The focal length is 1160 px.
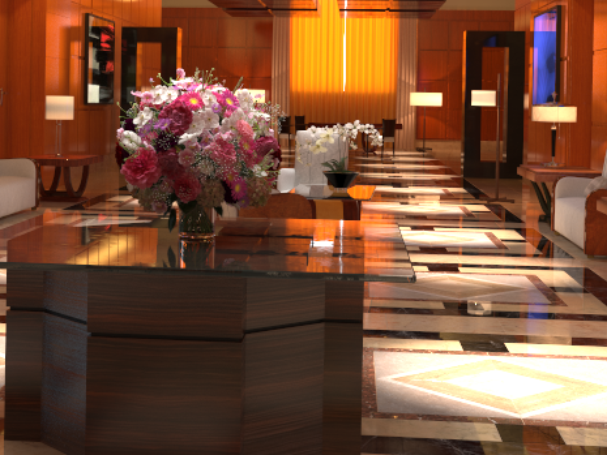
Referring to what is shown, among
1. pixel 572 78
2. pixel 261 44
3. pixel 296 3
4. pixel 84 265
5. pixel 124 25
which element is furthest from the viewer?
pixel 261 44

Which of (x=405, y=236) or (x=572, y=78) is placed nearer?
(x=405, y=236)

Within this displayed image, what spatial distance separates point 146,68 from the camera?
921 inches

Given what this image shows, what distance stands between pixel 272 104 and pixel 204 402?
27.6m

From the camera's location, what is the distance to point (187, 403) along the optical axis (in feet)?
12.7

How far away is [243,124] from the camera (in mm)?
4270

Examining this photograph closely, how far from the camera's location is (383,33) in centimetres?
3094

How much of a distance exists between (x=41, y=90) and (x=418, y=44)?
1749 centimetres

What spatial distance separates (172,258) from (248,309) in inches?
12.6

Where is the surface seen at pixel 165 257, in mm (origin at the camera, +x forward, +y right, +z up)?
(3907, -467, -100)

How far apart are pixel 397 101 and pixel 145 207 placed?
1065 inches

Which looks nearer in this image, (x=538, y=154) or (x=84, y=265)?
(x=84, y=265)

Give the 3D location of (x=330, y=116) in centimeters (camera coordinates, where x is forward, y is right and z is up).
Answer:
(3124, 74, 300)

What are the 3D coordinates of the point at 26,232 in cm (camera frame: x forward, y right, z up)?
(449, -108, -2)

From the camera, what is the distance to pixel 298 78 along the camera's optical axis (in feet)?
102

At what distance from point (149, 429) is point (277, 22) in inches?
1091

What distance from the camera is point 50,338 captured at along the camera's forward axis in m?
4.24

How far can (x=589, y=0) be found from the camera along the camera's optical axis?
48.0 feet

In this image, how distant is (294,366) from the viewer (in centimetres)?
416

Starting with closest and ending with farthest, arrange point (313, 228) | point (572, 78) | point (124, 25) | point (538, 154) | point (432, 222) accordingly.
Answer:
1. point (313, 228)
2. point (432, 222)
3. point (572, 78)
4. point (538, 154)
5. point (124, 25)

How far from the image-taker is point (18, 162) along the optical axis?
41.0 ft

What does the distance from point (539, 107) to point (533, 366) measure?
6752 mm

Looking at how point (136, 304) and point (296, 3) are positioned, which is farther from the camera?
point (296, 3)
